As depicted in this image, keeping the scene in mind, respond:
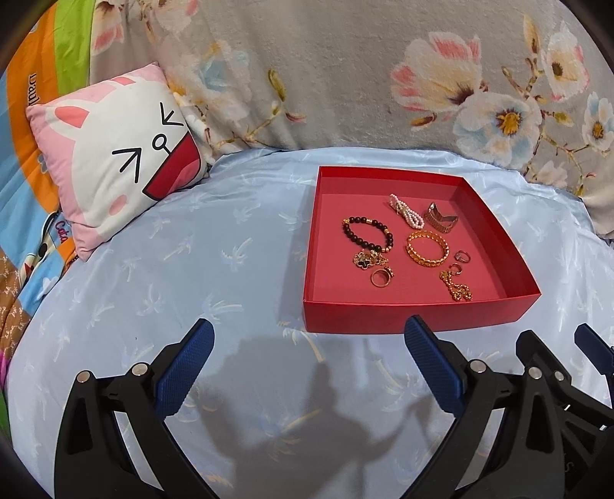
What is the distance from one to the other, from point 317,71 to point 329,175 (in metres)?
0.213

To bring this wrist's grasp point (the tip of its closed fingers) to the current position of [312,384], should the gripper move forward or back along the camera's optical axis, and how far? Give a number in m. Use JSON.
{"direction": "forward", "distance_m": 0.034}

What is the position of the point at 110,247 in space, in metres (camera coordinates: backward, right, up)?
(-0.302, -0.339, 0.003)

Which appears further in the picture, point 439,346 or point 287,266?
point 287,266

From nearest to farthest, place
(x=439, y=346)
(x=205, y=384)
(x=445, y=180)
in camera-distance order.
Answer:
(x=439, y=346) < (x=205, y=384) < (x=445, y=180)

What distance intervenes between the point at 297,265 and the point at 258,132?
0.359 meters

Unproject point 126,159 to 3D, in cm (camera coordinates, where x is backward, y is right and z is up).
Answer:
(-30.8, -32.2, 15.9)

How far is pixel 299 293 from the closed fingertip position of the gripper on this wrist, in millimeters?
105

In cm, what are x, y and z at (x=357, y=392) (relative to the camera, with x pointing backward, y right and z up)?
(-15.7, 3.9, -11.1)

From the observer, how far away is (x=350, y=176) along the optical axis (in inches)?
13.56

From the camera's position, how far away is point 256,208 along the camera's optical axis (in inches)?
13.76

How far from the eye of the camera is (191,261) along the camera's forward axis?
0.272 metres

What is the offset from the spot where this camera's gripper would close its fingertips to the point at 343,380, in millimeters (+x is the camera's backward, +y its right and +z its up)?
(-35, 29, -69)

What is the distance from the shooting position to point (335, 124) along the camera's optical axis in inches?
16.87

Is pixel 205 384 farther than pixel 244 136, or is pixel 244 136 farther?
pixel 244 136

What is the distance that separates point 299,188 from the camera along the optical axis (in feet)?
1.236

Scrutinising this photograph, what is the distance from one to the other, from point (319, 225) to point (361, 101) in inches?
10.67

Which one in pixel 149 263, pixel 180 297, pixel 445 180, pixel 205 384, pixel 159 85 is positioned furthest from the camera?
pixel 159 85

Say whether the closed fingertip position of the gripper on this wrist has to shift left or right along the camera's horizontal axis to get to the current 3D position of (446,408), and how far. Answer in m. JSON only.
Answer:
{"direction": "right", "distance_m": 0.050}

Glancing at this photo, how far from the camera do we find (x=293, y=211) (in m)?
0.340

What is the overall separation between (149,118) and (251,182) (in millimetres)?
262

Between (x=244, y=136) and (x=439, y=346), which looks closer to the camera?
(x=439, y=346)

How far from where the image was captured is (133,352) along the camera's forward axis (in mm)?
175

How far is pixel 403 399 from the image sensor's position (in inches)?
5.78

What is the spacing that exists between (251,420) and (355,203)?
306mm

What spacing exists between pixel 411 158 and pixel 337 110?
174 millimetres

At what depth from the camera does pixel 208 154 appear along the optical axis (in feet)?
1.679
